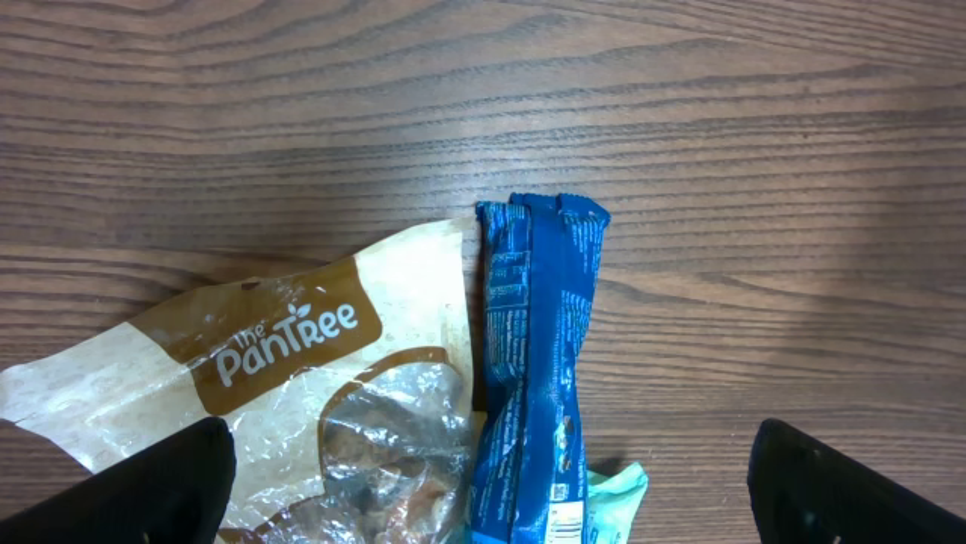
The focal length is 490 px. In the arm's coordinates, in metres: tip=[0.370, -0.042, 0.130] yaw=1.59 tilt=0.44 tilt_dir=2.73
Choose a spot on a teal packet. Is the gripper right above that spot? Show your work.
Teal packet: pixel (615, 493)
Going straight down, the gripper lands at: (431, 340)
Gap right in the image ~ 0.090 m
Gap up in the image ~ -0.079 m
Image right, in the arm's axes = (cos(yaw), sin(yaw)) = (cos(1.59), sin(1.59)) = (-0.019, 1.000)
Image up, in the arm's axes = (-sin(yaw), cos(yaw)) = (-1.000, -0.019)
Move = gap right * image right + gap up * image up = 0.090 * (-0.019, 1.000) + (-0.079) * (-1.000, -0.019) = (0.077, 0.092) m
New position = tip + move = (0.370, -0.042) + (0.077, 0.092) = (0.447, 0.050) m
Length of the move = sqrt(0.077**2 + 0.092**2) = 0.120 m
Lined up (within 0.02 m)? 0.120 >= 0.02, so no
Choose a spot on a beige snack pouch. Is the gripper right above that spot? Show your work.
Beige snack pouch: pixel (320, 355)
Going straight down, the gripper lands at: (431, 340)
Gap right in the image ~ -0.043 m
Gap up in the image ~ -0.002 m
Image right, in the arm's axes = (cos(yaw), sin(yaw)) = (cos(1.59), sin(1.59)) = (-0.019, 1.000)
Image up, in the arm's axes = (-sin(yaw), cos(yaw)) = (-1.000, -0.019)
Move = gap right * image right + gap up * image up = -0.043 * (-0.019, 1.000) + (-0.002) * (-1.000, -0.019) = (0.003, -0.043) m
New position = tip + move = (0.370, -0.042) + (0.003, -0.043) = (0.373, -0.085) m
Length of the move = sqrt(0.003**2 + (-0.043)**2) = 0.043 m
Lined up (within 0.02 m)? 0.043 >= 0.02, so no
